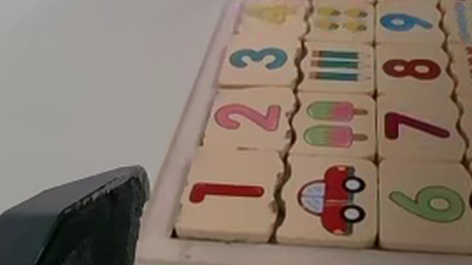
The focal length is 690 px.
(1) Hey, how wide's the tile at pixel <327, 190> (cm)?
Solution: About 2.7 cm.
